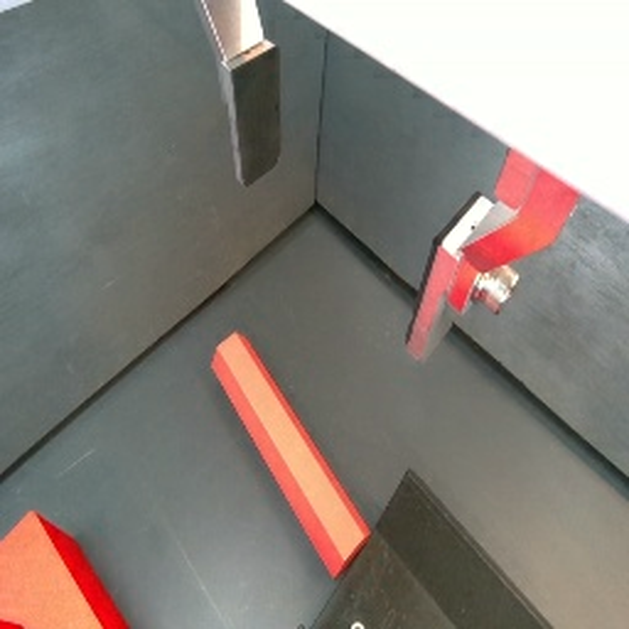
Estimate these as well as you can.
How wide is the red board located at [335, 527] from the gripper's point of view? Measure in millimeters. Roughly is fine. Leave out the unit.
Answer: 32
Checking: how far is the red board located at [335, 527] from my camera right now? Measure in millimeters. Roughly is fine. Leave out the unit.
Answer: 240
